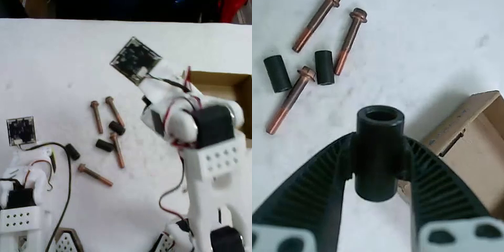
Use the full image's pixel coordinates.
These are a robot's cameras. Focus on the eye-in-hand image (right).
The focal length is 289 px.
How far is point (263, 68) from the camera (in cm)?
29.0
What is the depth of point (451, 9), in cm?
35.8
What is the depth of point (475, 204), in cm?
9.0
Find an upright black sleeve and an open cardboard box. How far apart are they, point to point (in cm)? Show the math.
Upright black sleeve: at (378, 161), depth ~ 12.3 cm
Open cardboard box: at (502, 155), depth ~ 37.2 cm
Gap in the image plane ~ 15.3 cm
Depth gap = 37.2 - 12.3 = 24.9 cm
Distance = sqrt(gap in the image plane**2 + depth gap**2) = sqrt(15.3**2 + 24.9**2) = 29.2 cm
